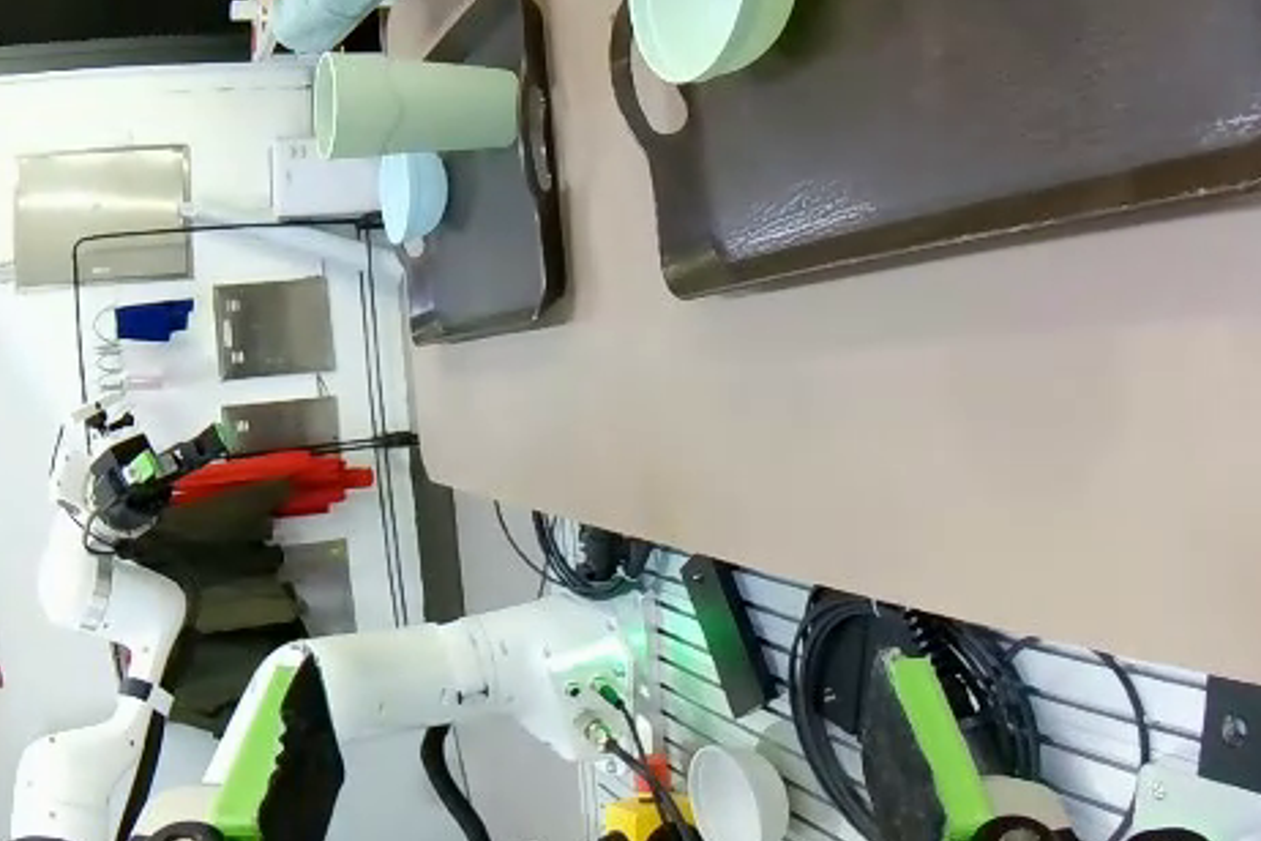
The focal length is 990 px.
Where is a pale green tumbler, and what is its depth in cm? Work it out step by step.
Position in the image: (383, 105)
Endpoints: (416, 61), (416, 151)
Size in pixels = 151 − 61 = 90 px
Real size ≈ 7.2 cm
Depth = focal length × real size ÷ size in pixels = 990 × 7.2 ÷ 90 = 79.2 cm
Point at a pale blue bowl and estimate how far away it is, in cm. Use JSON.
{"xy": [413, 178], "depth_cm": 92.3}
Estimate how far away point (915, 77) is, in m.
0.395
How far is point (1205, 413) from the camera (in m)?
0.292
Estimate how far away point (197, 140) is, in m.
4.031
